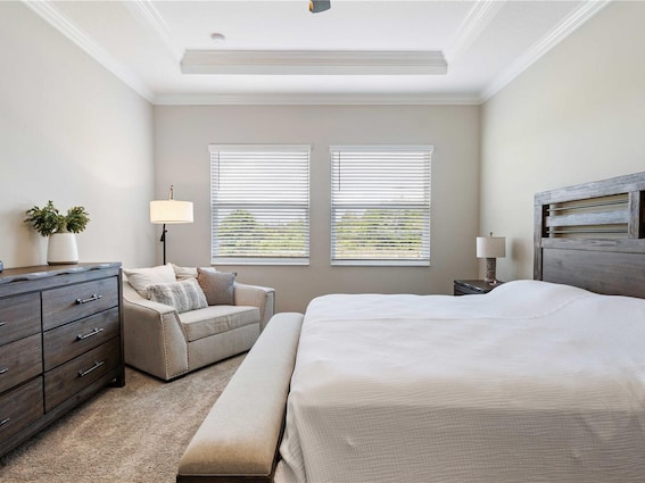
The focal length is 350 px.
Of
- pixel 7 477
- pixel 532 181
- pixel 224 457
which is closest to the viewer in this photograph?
pixel 224 457

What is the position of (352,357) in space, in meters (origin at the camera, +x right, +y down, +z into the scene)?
(0.12, 0.46, 1.40)

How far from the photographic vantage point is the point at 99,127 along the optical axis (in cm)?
311

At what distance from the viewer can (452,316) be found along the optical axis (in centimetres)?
207

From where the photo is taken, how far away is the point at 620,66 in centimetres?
225

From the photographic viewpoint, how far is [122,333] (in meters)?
2.62

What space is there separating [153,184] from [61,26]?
182cm

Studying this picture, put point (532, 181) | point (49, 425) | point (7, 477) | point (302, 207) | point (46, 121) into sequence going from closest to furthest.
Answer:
point (7, 477), point (49, 425), point (46, 121), point (532, 181), point (302, 207)

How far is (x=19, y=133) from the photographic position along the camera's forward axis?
2254mm

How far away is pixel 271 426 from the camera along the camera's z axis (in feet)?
3.79

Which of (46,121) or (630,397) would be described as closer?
(630,397)

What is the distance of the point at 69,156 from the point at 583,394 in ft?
11.3

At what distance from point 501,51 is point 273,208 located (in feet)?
9.02

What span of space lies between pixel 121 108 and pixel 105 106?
27 cm

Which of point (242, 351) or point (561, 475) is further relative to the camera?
point (242, 351)

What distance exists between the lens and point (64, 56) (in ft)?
8.70

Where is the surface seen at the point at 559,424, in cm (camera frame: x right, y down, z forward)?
(72, 56, 107)

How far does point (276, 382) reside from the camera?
145cm

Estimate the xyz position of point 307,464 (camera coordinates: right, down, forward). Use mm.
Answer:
(-45, 678, 1066)

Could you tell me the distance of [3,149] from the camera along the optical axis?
84.4 inches

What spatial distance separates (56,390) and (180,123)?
3142 mm

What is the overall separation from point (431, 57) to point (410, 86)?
0.39 metres
